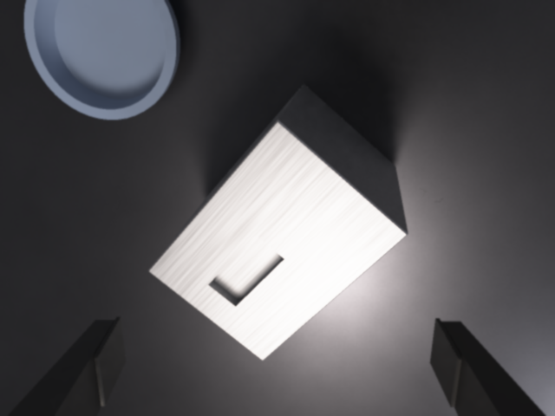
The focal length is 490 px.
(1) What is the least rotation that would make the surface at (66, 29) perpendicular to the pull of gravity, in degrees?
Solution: 0 degrees
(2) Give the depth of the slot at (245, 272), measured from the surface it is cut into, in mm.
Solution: 4 mm
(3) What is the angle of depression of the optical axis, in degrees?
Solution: 65 degrees
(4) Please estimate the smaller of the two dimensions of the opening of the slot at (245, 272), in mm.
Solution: 12 mm
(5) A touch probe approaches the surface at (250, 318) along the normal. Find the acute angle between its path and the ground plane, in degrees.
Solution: 90 degrees
